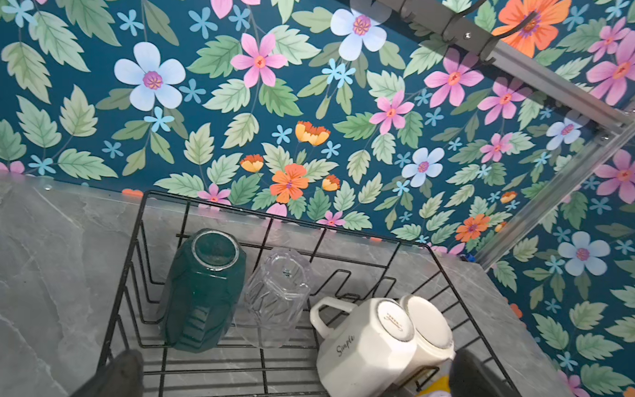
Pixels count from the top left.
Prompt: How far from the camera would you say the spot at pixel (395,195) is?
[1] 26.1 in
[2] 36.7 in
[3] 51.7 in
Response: [1] 26.1 in

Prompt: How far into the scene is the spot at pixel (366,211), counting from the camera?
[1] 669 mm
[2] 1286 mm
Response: [1] 669 mm

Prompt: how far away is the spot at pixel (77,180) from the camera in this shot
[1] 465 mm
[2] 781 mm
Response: [1] 465 mm

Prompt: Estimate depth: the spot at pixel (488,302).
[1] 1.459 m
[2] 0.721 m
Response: [2] 0.721 m

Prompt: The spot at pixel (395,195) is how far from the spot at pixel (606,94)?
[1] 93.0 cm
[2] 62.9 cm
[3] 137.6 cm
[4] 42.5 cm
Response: [4] 42.5 cm

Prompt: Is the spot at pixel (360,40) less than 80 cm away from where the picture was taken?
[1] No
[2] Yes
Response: [2] Yes

